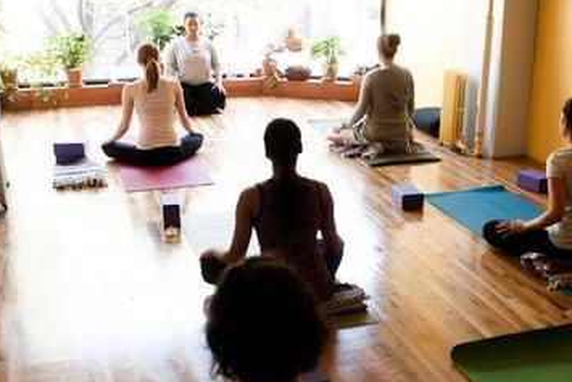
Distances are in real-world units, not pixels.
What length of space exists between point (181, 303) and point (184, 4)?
566 cm

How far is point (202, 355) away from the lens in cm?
301

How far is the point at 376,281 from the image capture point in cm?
366

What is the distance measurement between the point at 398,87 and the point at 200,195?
1.73 meters

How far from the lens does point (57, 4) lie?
27.2 feet

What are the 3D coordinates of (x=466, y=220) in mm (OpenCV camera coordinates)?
(1057, 169, 4472)

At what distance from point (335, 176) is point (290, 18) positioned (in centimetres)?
374

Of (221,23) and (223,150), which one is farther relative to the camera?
(221,23)

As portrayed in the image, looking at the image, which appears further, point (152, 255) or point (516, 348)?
point (152, 255)

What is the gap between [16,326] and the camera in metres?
3.31

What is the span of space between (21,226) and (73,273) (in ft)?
2.72

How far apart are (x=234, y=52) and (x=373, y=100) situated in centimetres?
322

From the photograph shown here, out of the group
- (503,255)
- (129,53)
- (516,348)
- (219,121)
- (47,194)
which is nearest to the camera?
(516,348)

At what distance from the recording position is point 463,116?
19.9ft

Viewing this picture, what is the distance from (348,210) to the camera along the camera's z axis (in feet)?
15.3

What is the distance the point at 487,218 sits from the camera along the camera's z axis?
447 cm

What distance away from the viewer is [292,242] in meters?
3.07

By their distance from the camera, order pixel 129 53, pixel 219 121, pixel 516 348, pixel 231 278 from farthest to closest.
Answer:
pixel 129 53
pixel 219 121
pixel 516 348
pixel 231 278

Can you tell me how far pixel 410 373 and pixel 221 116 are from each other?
190 inches

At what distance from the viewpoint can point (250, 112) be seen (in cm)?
757

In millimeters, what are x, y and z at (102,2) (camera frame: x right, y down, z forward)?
(-1896, -1956, 8413)

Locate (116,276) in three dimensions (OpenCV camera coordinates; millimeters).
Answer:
(-806, 412, 3796)

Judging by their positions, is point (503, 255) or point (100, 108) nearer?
point (503, 255)
